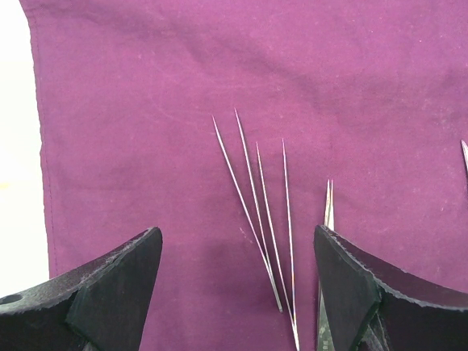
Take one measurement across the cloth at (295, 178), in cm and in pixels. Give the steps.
Real size: about 27.8 cm
Endpoints: (43, 178), (465, 178)
Size in pixels = 465 - 43 = 422 px
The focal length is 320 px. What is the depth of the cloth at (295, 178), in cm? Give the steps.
Distance from the camera = focal length * real size / size in pixels = 320 * 27.8 / 422 = 21.1 cm
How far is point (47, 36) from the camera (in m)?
0.222
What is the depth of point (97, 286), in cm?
8.5
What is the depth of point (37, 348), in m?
0.061
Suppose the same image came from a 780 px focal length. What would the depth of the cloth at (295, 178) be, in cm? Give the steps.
Distance from the camera = focal length * real size / size in pixels = 780 * 27.8 / 422 = 51.4 cm
